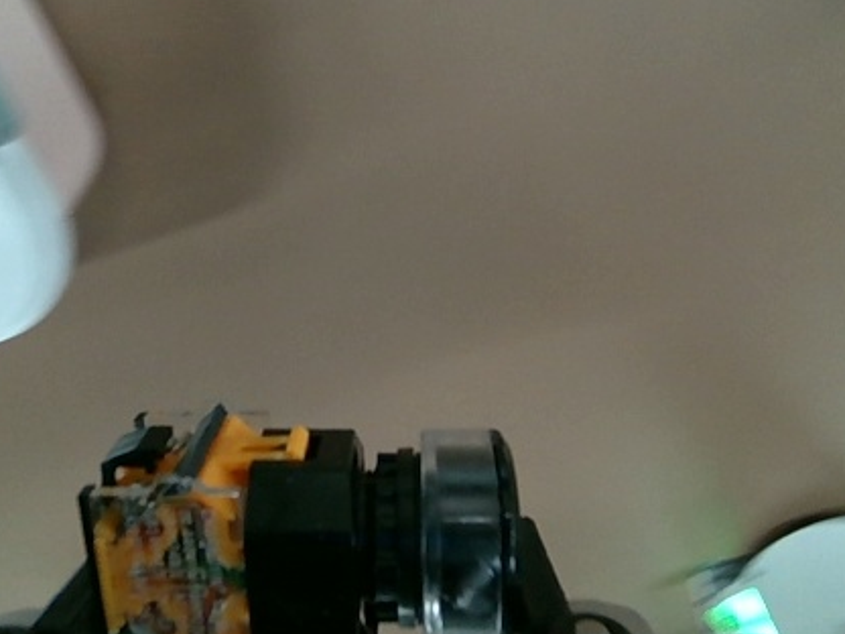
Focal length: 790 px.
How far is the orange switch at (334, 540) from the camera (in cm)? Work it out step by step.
Actual size ~ 6.8 cm
Edges: (89, 549), (516, 534)
Size in pixels = sqrt((516 - 89)**2 + (549 - 534)**2) = 427 px
Depth = focal length * actual size / size in pixels = 790 * 6.8 / 427 = 12.6 cm
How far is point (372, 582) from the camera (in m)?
0.123
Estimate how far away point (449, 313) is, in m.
0.541
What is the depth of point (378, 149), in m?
0.486
